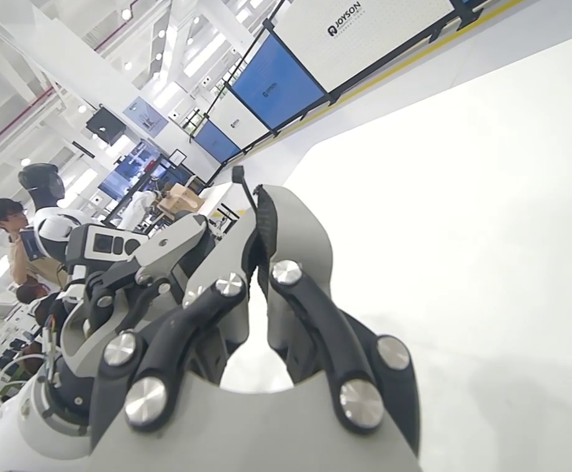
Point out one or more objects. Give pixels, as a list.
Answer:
- zip tie (242, 184)

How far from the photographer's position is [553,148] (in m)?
0.249

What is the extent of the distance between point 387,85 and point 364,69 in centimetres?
48.5

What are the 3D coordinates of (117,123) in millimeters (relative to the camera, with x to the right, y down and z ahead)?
(-2408, -1630, 3672)

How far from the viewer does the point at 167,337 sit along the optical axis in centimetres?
7.3

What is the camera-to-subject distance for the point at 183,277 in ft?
0.617

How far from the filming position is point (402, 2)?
6.379 feet

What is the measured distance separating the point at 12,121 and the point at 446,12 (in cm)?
619.9

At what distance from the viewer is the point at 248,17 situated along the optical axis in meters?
5.161

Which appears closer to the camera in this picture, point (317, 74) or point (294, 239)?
point (294, 239)

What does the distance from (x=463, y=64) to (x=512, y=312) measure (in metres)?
1.940

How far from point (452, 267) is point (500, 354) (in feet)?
0.246

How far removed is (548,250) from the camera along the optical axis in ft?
0.689

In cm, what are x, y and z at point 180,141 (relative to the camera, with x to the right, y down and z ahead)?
(-160.2, -145.8, 405.1)

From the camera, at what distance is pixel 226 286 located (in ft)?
0.278

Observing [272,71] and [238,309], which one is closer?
[238,309]

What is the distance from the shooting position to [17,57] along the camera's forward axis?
3404mm

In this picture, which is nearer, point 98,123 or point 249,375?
point 249,375
